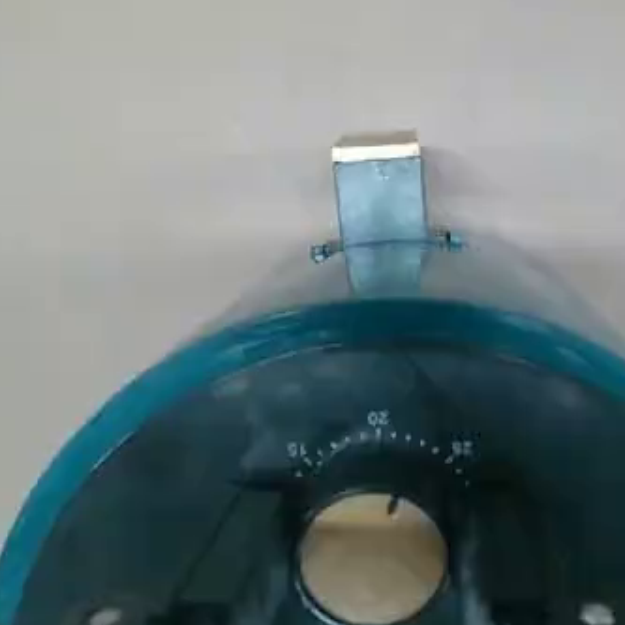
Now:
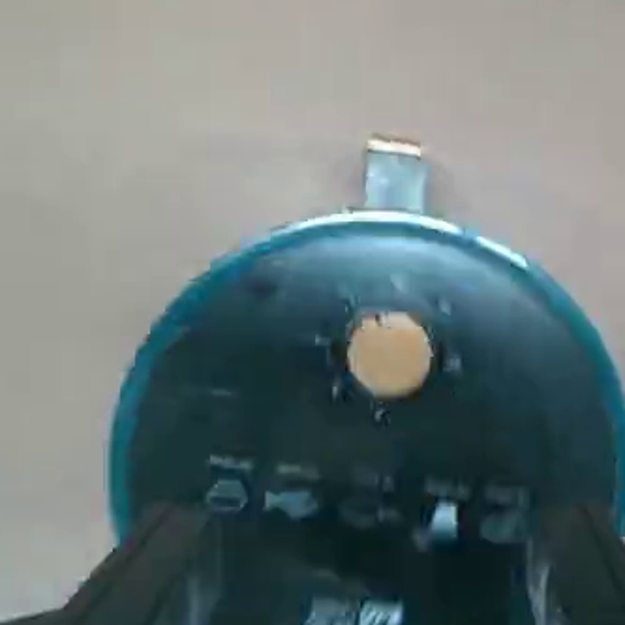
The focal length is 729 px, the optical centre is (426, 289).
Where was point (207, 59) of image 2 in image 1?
[130, 66]
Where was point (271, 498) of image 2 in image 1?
out of view
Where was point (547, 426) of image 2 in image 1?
out of view
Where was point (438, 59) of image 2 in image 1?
[422, 11]
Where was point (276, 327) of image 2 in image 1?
[195, 520]
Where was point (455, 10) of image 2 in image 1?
out of view
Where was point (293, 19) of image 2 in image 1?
out of view
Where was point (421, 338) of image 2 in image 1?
[427, 531]
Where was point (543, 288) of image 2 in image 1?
out of view
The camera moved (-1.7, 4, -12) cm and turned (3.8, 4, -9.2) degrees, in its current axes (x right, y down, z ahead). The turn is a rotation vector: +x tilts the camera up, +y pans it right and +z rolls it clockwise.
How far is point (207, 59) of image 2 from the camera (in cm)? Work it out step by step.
In image 1: (130, 66)
Lens distortion: small
Without the rotation = (130, 66) rotated by (-3.8, -4, 9.2) degrees = (112, 63)
Disparity in x = 112 - 207 = -95 px
Pixels from centre = 112 - 426 = -314 px
Depth = (focal length * move right - pixels from centre * move ahead) / disparity = (729 * (-1.7) - (-314) * (-12)) / (-95) = (-1239.3 - 3768) / (-95) = -5007.3 / (-95) = 52.7 cm
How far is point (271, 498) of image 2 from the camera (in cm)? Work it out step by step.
In image 1: out of view, so can't triangulate
Depth by eye ~ 28.5 cm
